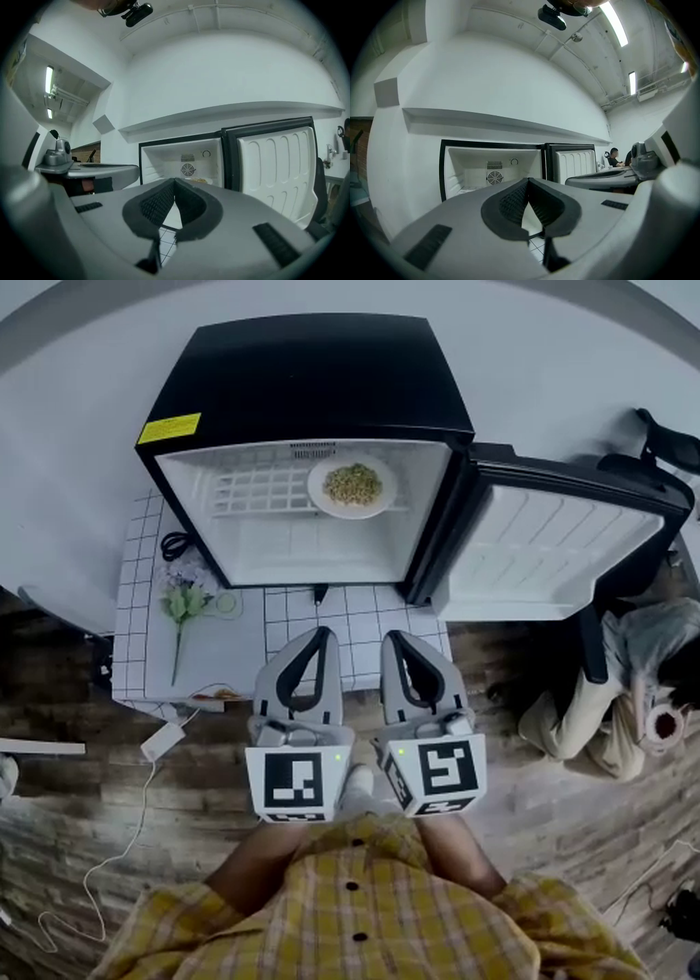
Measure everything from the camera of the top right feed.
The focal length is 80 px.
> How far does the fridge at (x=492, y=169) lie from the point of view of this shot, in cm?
Close to 44 centimeters.
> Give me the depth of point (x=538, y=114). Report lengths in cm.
Estimated at 73 centimeters.
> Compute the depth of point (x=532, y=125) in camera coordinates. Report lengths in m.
The depth is 0.75 meters.
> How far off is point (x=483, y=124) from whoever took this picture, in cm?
62 centimeters.
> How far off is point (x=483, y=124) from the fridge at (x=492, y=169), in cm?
38 centimeters
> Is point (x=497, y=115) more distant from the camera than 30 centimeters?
Yes
